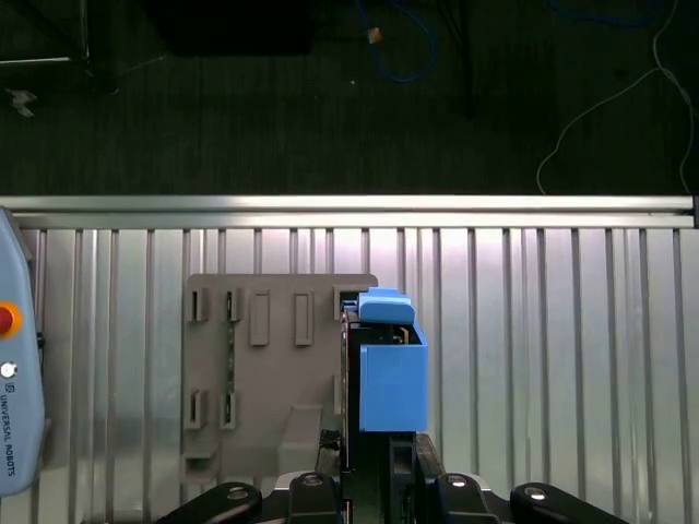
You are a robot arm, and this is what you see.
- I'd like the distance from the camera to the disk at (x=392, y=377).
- 0.4 feet
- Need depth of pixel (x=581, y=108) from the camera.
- 4.4 feet
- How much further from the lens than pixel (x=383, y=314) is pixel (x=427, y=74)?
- 3.9 feet
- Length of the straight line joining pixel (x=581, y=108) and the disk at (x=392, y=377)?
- 4.9 feet
